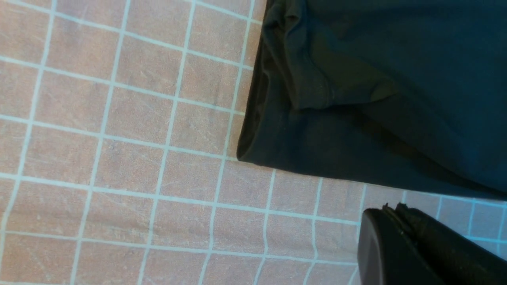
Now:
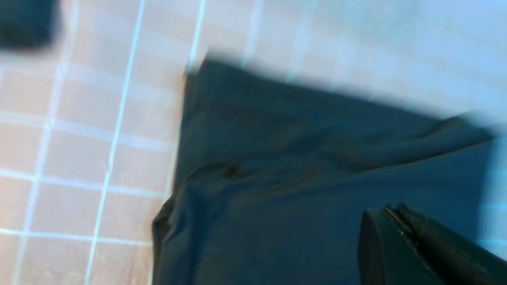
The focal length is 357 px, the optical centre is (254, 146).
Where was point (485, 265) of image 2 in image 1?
on the gripper
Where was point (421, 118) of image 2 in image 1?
out of view
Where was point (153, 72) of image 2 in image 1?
out of view
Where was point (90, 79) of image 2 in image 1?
out of view
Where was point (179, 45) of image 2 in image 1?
out of view
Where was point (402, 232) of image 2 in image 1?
on the gripper
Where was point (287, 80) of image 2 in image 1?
out of view
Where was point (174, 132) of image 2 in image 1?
out of view
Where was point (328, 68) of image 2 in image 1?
out of view
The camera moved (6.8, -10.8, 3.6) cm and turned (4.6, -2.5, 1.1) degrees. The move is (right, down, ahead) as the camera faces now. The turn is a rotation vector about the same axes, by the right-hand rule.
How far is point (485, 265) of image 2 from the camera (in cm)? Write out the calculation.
In image 1: it moves with the camera, so can't triangulate
Estimated depth ~ 8.6 cm
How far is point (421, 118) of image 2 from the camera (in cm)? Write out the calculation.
In image 1: out of view, so can't triangulate
Estimated depth ~ 34.4 cm
